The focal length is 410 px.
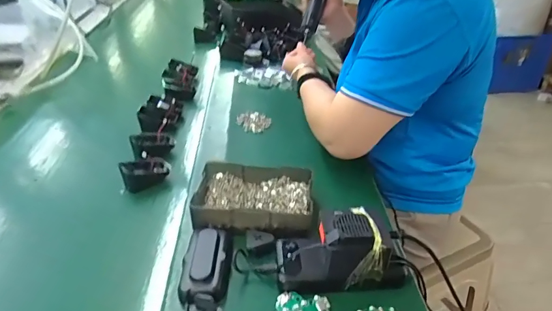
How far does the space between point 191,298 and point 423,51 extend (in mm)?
447

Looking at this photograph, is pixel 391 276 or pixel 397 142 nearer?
pixel 391 276

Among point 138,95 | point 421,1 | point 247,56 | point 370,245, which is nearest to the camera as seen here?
point 370,245

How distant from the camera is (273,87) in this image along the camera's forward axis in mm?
1025

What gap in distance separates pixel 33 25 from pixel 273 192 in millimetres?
946

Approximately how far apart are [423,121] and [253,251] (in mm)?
358

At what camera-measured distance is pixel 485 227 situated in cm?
175.9

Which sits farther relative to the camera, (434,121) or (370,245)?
(434,121)

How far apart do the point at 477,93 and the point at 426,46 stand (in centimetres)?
16.0

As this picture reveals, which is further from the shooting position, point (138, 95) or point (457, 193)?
point (138, 95)

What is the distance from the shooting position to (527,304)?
1217 mm

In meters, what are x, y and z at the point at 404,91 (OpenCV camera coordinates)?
(0.189, -0.093, 0.587)

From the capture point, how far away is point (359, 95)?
602mm

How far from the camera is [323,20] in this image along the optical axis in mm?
958

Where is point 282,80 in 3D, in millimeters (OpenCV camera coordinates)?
(20, -184, 1039)

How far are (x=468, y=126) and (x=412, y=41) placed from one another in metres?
0.217

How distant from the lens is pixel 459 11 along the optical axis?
1.897 ft

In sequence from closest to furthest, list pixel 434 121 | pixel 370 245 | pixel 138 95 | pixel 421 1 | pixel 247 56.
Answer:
pixel 370 245, pixel 421 1, pixel 434 121, pixel 247 56, pixel 138 95

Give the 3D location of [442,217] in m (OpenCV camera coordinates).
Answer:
(0.316, 0.118, 0.737)

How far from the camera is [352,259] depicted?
44.9cm

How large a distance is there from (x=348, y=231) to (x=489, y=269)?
2.105ft

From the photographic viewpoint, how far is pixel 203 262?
0.477 metres

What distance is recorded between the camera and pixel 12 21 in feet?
3.955
